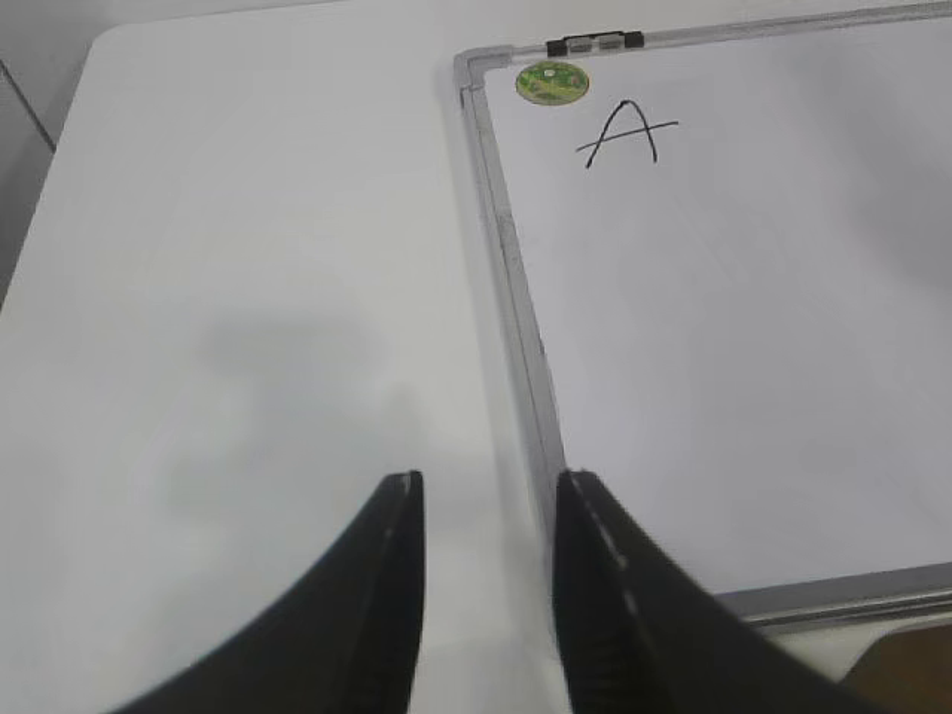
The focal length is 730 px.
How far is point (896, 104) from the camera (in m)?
0.555
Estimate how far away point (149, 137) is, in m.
0.540
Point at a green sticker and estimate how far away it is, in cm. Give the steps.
Location: (546, 82)
Edges: (516, 83), (588, 83)
Size in pixels = 588 − 516 = 72 px
Physical size ≈ 5.6 cm
Distance = focal length × physical size / size in pixels = 730 × 5.6 / 72 = 56.8 cm
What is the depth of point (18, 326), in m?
0.434
